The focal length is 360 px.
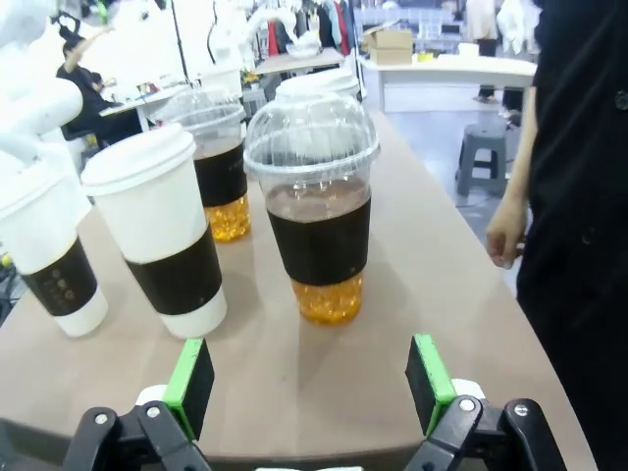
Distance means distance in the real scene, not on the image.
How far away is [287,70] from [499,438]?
2.700m

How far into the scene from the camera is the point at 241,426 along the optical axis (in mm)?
221

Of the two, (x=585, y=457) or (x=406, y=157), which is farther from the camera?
(x=406, y=157)

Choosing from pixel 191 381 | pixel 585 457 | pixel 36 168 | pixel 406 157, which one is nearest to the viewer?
pixel 191 381

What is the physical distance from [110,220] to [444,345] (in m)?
0.264

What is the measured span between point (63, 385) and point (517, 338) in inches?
15.79

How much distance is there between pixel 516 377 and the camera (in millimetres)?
221

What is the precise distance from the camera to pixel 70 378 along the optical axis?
0.259 m

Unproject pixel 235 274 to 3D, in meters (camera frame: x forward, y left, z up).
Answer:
(0.365, 0.083, -0.031)

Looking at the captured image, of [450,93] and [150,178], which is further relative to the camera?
[450,93]

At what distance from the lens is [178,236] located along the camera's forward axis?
24.0cm

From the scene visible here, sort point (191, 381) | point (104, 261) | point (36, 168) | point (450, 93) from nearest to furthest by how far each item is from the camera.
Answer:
point (191, 381) → point (36, 168) → point (104, 261) → point (450, 93)

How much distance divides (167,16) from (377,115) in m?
2.213

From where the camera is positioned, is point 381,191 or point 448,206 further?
point 381,191

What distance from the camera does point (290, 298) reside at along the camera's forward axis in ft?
1.068

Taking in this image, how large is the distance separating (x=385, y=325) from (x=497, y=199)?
7.265 ft

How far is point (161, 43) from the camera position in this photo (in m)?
2.125

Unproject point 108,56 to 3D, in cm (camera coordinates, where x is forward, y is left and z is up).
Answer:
(201.3, 149.7, 136.8)

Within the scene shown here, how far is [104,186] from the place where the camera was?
0.195 m

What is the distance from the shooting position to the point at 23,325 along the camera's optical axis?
0.324 m

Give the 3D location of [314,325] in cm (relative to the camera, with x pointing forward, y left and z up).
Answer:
(29.4, 0.0, -6.8)

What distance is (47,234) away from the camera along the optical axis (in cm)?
24.7

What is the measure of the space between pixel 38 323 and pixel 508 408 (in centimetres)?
45.7
